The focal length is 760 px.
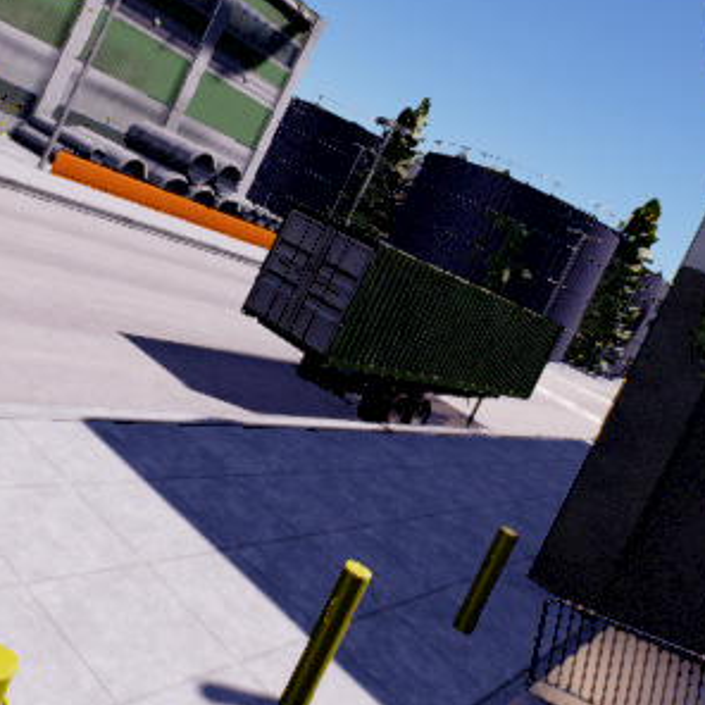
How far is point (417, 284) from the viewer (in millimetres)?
15167

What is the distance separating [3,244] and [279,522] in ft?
35.4

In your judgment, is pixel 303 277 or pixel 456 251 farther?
pixel 456 251

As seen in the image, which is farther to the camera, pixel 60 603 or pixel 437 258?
pixel 437 258

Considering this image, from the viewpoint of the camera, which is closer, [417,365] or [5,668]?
[5,668]

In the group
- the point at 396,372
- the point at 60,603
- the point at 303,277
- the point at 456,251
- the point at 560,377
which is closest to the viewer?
the point at 60,603

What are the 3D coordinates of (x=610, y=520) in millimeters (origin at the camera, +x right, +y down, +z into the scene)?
(3496, 2173, 11092)

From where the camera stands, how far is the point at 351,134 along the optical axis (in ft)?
235

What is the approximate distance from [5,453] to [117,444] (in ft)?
5.24

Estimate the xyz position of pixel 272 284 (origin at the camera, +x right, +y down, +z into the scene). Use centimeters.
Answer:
(-156, -139, 1456)

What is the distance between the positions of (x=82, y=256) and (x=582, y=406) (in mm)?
31297

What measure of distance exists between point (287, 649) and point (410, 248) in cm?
5939

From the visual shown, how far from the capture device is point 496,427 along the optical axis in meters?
23.8

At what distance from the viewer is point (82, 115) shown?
128 ft

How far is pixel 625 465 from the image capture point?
11.0 metres

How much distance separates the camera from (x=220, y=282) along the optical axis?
25.3 meters

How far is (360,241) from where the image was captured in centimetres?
1361

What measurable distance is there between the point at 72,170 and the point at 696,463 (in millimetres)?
26318

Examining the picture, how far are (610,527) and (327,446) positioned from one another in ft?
14.4

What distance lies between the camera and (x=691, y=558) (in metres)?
11.0

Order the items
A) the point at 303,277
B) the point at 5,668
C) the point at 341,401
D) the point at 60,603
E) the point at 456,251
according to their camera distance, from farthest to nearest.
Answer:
the point at 456,251 > the point at 341,401 > the point at 303,277 > the point at 60,603 > the point at 5,668

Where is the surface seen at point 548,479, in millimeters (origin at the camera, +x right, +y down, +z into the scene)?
(4537, 2789, 18751)

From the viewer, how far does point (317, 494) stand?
1064cm
